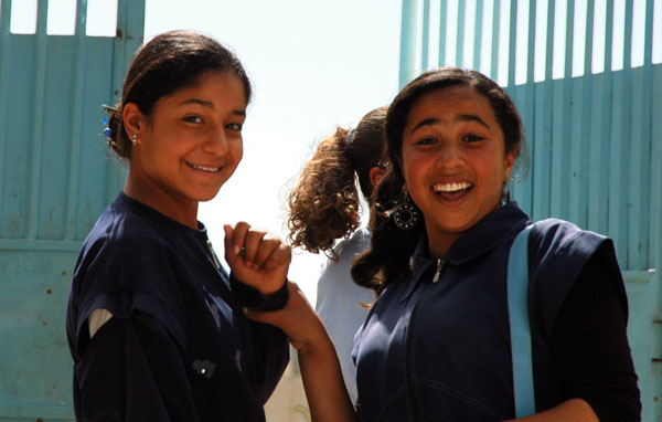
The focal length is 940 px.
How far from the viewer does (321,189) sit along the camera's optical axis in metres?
3.67

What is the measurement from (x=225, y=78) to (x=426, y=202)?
602mm

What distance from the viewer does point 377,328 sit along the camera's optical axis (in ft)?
8.01

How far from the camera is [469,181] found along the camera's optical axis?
92.9 inches

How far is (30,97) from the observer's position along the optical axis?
13.5 ft

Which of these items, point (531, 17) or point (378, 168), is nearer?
point (378, 168)

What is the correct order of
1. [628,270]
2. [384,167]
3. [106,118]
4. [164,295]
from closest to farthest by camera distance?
[164,295], [106,118], [384,167], [628,270]

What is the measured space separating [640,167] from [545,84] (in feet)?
2.31

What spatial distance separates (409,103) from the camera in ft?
8.18

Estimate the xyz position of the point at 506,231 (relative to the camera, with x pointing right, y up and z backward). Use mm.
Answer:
(430, -50, -2293)

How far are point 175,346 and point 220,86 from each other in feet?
2.26

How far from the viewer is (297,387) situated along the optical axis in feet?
15.9

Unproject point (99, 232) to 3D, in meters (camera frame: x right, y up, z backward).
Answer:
(-0.53, -0.05, -2.15)

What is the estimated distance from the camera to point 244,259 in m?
2.43

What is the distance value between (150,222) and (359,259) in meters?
0.78

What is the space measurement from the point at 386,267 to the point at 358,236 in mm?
928

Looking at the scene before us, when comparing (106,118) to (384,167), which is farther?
(384,167)

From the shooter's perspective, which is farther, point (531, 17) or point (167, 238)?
point (531, 17)

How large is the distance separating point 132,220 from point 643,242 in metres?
3.43

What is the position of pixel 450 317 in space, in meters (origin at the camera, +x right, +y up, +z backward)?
(0.28, -0.25, -2.19)

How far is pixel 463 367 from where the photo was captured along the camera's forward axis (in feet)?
6.99

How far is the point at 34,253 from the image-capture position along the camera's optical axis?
13.3ft

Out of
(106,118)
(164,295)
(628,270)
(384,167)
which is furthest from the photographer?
(628,270)
